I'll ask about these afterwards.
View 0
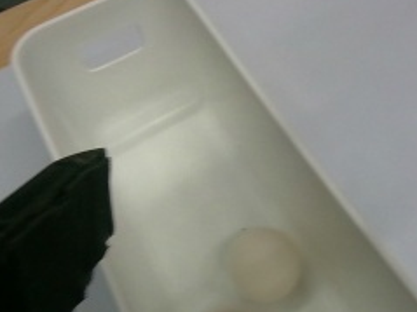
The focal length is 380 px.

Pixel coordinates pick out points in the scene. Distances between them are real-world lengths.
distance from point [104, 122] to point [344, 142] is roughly 17.3cm
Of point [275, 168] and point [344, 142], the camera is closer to point [275, 168].
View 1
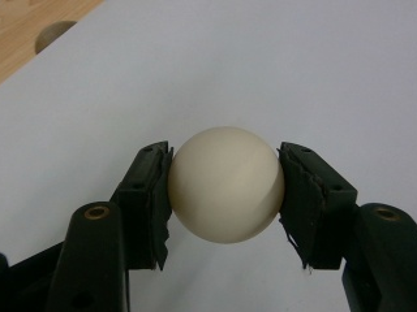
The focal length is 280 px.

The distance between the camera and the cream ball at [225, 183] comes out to 7.3cm.
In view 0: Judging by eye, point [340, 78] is 28.5cm from the camera.
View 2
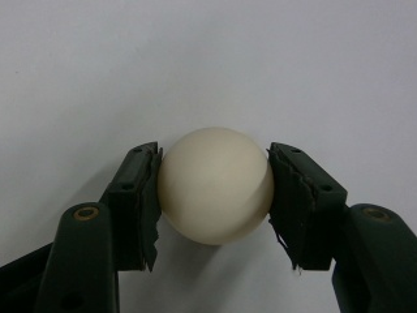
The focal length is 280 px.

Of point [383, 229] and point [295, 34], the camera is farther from point [295, 34].
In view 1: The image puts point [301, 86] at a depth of 21.8cm.
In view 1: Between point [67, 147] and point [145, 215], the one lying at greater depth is point [67, 147].
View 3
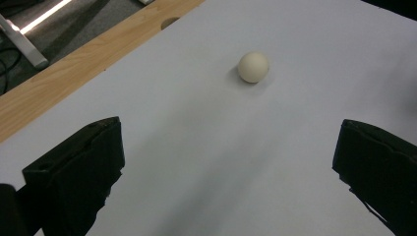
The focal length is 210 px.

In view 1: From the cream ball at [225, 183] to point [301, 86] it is 17.0cm.
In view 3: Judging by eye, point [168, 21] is 39.5cm from the camera.
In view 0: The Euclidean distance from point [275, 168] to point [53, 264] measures 16.5cm.
